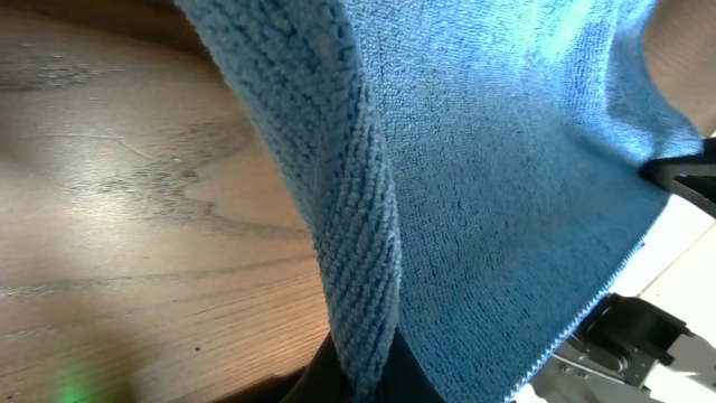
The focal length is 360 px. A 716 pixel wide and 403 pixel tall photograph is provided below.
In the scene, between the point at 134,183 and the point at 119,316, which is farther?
the point at 119,316

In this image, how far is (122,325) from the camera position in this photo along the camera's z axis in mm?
130

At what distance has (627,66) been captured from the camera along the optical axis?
0.208 metres

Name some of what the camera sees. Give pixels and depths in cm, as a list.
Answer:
- blue fabric (505, 168): 17.0 cm

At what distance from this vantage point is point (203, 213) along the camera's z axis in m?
0.121

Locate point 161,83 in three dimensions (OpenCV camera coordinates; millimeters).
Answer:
(-49, -29, 89)

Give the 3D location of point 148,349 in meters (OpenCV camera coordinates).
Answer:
(-0.086, 0.060, 0.146)

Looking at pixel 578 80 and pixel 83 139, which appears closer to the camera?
pixel 83 139

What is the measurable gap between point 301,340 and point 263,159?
0.147 meters

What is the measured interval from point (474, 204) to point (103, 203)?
0.134m

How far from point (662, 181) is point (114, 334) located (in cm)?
28.8

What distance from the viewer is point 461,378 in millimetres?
120

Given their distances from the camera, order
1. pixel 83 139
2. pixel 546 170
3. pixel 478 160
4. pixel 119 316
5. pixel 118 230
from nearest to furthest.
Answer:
pixel 83 139 < pixel 118 230 < pixel 119 316 < pixel 478 160 < pixel 546 170

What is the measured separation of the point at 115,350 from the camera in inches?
5.33

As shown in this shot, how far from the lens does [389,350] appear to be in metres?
0.070

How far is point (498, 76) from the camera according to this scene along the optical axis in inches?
6.11

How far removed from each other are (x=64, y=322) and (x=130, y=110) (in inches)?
2.99

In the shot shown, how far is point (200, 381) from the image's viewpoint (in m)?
0.185
